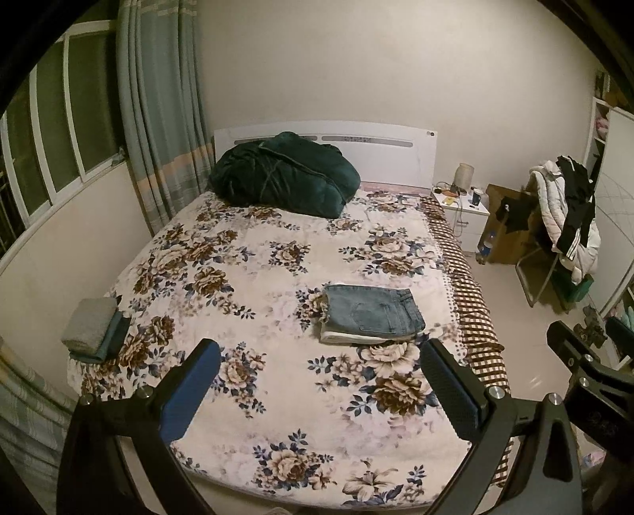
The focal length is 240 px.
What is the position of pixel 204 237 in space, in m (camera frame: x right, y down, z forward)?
(-0.613, -0.155, 1.198)

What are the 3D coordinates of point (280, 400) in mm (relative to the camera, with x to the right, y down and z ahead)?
(-108, 379, 604)

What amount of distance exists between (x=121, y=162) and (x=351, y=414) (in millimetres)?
1774

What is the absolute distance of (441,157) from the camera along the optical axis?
162.2cm

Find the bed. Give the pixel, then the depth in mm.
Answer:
[253,253], 1092 mm

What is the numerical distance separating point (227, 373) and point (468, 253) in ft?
6.46

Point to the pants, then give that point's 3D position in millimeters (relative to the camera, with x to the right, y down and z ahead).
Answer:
(370, 314), at (167, 156, 754)

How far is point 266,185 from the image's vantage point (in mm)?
1338

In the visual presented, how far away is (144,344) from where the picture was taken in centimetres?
70.6

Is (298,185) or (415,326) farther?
(298,185)

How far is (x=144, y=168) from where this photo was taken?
119.6 cm

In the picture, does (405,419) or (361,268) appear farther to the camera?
(361,268)

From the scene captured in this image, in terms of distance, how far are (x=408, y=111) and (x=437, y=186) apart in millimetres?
664

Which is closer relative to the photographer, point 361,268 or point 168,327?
point 168,327

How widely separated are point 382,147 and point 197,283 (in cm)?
153.3

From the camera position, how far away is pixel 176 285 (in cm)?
93.1

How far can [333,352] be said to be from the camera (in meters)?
0.72

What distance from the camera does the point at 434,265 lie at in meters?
1.02

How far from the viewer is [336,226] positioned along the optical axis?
1.26 meters
